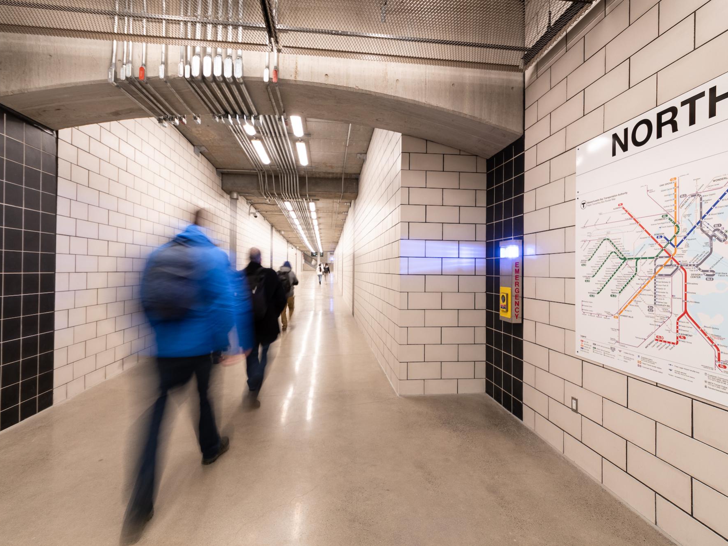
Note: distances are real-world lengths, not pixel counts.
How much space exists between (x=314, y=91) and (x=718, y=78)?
2.31m

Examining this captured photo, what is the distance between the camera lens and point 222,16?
2197mm

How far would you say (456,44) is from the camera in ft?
7.24

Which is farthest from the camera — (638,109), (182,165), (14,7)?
(182,165)

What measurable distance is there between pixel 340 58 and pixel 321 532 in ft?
9.86

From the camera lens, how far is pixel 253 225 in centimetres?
943

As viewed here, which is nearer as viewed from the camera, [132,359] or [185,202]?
[132,359]

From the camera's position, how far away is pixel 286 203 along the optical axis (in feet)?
27.2

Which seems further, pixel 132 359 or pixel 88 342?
pixel 132 359

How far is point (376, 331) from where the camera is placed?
4.52 metres

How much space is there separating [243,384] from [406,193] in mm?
2682

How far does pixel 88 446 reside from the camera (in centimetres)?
221

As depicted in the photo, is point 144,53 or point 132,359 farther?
point 132,359

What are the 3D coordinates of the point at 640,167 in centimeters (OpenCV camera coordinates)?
(146, -56, 164)

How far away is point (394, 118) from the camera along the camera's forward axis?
2757mm

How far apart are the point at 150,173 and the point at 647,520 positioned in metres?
5.68

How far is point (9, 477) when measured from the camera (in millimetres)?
1891

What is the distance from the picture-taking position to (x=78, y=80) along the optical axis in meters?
2.28

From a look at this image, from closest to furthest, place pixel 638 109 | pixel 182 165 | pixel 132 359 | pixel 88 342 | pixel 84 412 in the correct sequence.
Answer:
pixel 638 109
pixel 84 412
pixel 88 342
pixel 132 359
pixel 182 165

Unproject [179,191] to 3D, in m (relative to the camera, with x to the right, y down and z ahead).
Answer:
(-2.94, -1.29, 4.96)

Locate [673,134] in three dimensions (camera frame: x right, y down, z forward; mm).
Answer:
(1495, -672, 1501)

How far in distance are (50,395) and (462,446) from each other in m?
3.59

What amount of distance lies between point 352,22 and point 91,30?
69.6 inches
